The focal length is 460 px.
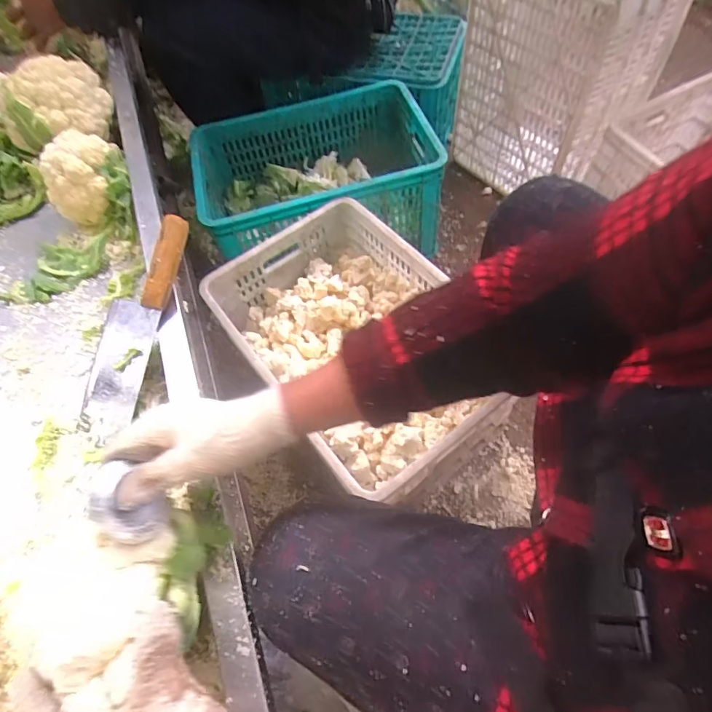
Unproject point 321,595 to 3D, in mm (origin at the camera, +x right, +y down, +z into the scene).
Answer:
(-28, 191, 366)

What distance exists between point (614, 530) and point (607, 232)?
0.165 metres

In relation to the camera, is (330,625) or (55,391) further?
(55,391)

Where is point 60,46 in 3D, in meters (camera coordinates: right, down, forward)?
(-0.656, -0.687, 1.015)

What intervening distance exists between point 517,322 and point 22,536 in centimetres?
56.2

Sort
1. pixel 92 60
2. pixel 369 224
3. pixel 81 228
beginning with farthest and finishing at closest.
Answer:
pixel 92 60 > pixel 369 224 > pixel 81 228

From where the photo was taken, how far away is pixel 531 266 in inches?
12.77

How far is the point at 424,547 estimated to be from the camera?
40.5 cm

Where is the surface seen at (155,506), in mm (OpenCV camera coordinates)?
(-163, 122, 373)

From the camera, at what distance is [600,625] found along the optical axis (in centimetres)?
22.7

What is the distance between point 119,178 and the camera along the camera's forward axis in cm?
70.2

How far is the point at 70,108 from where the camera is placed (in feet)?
2.480

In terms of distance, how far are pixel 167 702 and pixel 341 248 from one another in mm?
858

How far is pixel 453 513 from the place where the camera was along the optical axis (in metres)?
0.842

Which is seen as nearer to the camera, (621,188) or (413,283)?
(413,283)

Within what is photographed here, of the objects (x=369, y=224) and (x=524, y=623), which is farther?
(x=369, y=224)

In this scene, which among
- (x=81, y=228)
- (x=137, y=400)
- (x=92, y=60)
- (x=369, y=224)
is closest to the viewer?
(x=137, y=400)

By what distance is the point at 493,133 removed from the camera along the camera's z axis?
1.462 metres

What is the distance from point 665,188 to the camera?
23.6 cm

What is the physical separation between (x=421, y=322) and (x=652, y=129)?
1.005m

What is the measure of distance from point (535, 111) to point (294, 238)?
994mm

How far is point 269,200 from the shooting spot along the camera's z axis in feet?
4.062

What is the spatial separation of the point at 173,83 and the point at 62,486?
3.243ft
